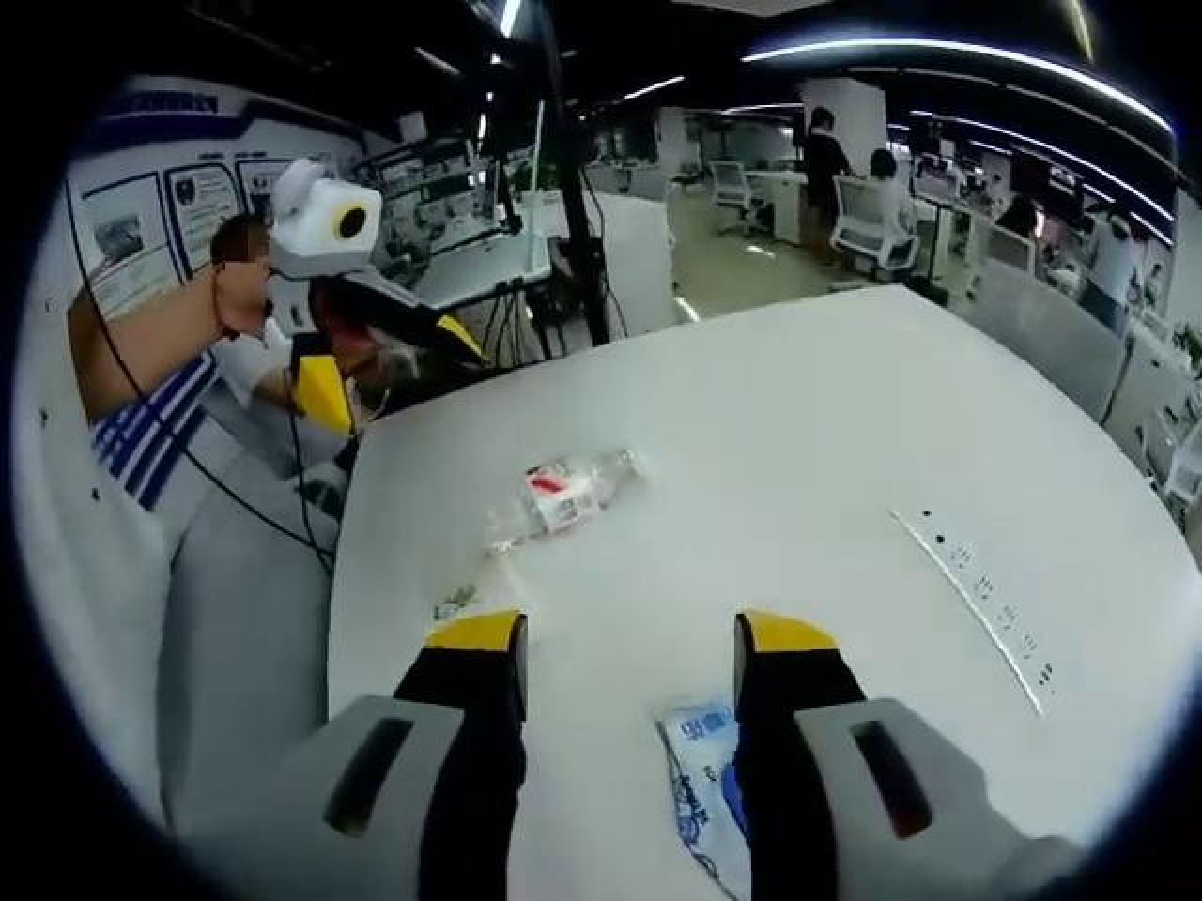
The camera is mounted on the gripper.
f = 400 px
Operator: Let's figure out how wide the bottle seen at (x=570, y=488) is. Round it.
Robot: Approx. 0.06 metres.
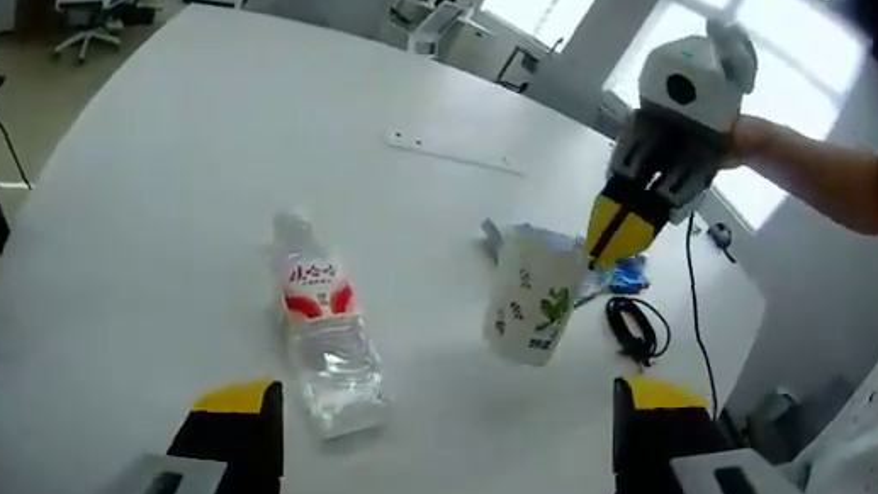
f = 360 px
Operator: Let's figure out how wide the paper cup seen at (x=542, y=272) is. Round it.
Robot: Approx. 0.05 metres.
